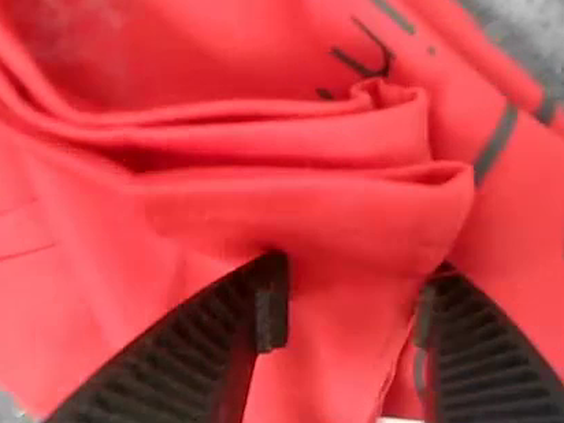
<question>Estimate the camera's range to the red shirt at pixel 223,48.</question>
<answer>It's about 13.8 centimetres away.</answer>
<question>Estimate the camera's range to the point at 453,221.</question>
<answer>It's about 12.8 centimetres away.</answer>
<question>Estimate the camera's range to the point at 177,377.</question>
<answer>It's about 9.8 centimetres away.</answer>
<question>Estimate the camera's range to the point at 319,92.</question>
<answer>It's about 13.8 centimetres away.</answer>
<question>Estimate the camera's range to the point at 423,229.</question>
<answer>It's about 12.9 centimetres away.</answer>
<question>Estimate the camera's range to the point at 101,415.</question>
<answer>It's about 8.8 centimetres away.</answer>
